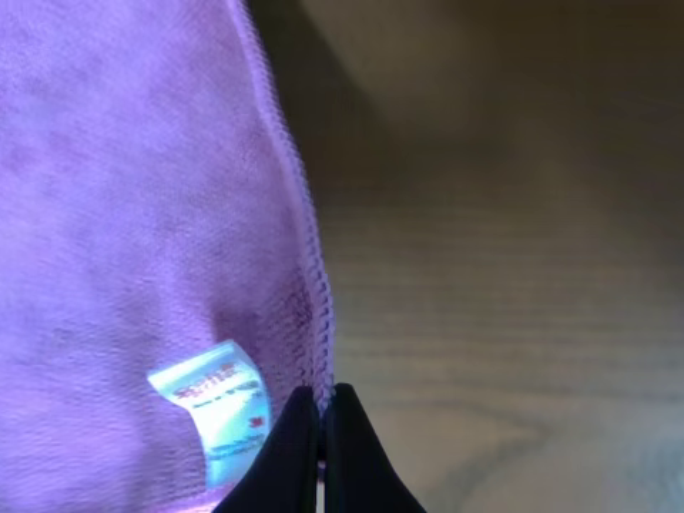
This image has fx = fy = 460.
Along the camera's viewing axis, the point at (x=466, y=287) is 18.5 cm out.
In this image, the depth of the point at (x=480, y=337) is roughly 18.7 cm.
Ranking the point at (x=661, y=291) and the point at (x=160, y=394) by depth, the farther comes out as the point at (x=661, y=291).
